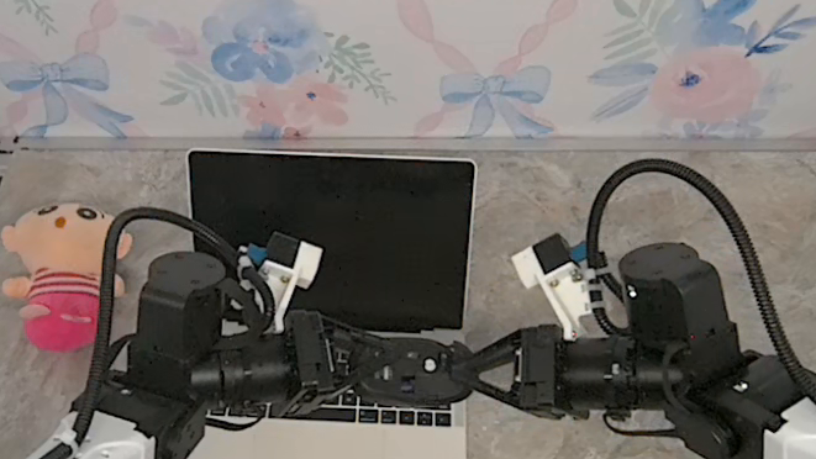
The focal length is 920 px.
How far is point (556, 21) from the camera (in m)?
1.118
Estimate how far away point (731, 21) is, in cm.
112.3
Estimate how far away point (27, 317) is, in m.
0.973
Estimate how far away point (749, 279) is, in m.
0.615
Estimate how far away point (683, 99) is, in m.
1.213
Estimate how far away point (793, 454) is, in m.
0.573
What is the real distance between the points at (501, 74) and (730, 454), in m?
0.674
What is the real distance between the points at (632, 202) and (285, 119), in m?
0.464
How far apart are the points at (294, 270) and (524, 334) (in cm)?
19.8
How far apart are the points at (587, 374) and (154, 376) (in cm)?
32.6
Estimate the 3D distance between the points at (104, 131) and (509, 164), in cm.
54.6
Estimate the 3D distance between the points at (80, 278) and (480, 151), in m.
0.538
